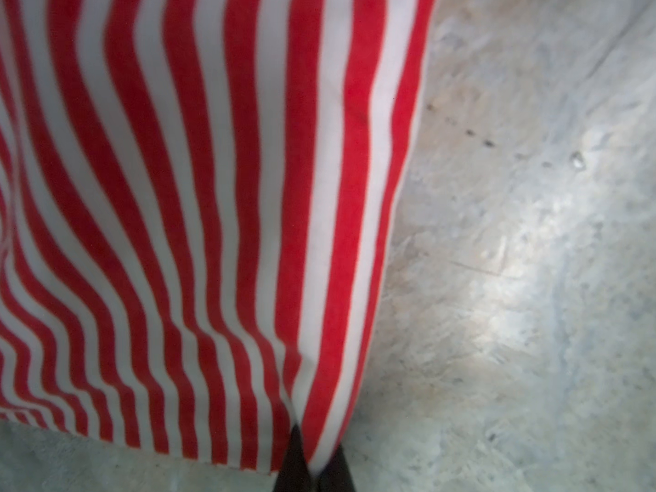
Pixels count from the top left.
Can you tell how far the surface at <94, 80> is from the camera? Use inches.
2.6 in

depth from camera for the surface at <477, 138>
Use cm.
7.0 cm

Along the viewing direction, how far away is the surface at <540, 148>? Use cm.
6.9 cm

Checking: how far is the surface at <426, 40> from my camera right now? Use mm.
66 mm

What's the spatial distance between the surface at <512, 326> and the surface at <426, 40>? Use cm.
6.4 cm

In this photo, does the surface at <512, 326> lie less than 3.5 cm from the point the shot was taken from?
no

